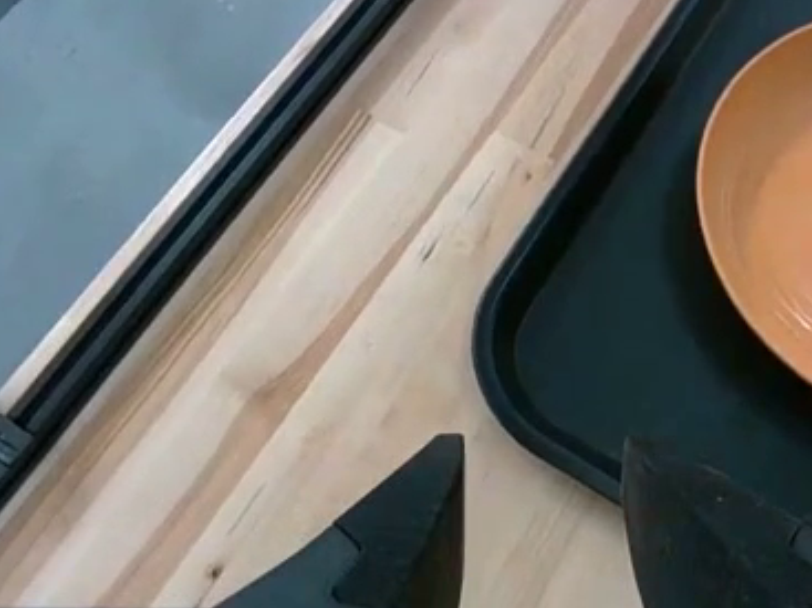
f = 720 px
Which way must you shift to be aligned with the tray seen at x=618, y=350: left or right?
right
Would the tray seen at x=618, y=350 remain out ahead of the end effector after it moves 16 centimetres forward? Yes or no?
Yes
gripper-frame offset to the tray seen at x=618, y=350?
Right: 5.8 centimetres, down: 7.7 centimetres, forward: 26.0 centimetres
